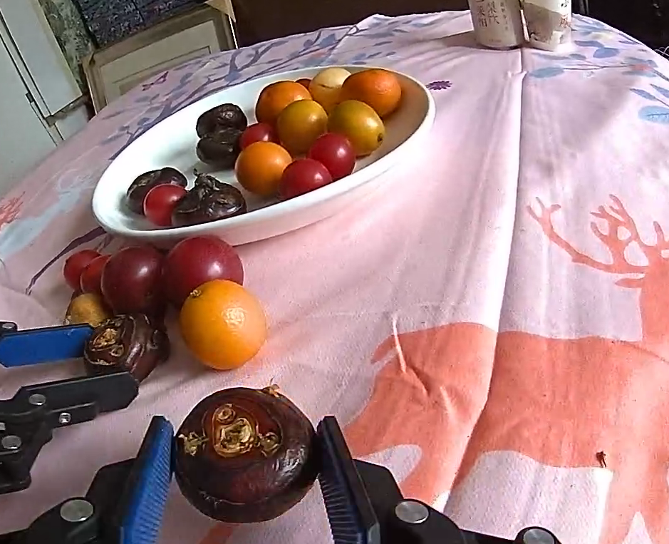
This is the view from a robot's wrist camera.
Q: Distance of pixel x=242, y=443 from the lens?
A: The camera is 10.5 cm from pixel x=242, y=443.
Q: Tell me the distance from the viewpoint to pixel x=531, y=239.
A: Approximately 20.5 cm.
Q: What's the distance to pixel x=67, y=75 from the camera position?
A: Estimated at 135.7 cm.
Q: Estimate depth: pixel x=566, y=349.
A: About 15.3 cm.
Q: Guess how far pixel x=187, y=306 is from the lens.
A: Estimated at 17.4 cm.
Q: whether pixel x=382, y=423 is farther from the viewer than pixel x=258, y=495
A: yes
